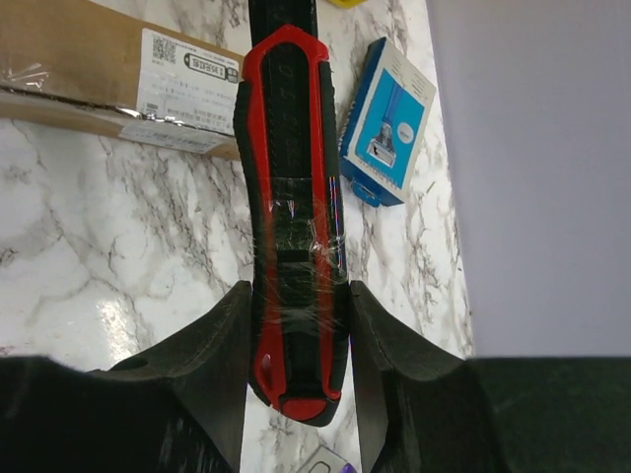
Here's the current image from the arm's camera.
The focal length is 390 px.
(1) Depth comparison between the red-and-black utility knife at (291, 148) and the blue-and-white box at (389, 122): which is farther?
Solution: Looks like the blue-and-white box.
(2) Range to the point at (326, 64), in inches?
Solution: 4.6 in.
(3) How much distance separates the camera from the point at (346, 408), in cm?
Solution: It's roughly 48.7 cm from the lens.
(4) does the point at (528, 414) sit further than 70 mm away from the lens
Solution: no
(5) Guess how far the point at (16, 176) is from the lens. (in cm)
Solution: Around 29.0 cm.
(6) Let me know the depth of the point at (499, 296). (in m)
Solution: It's about 0.627 m away.
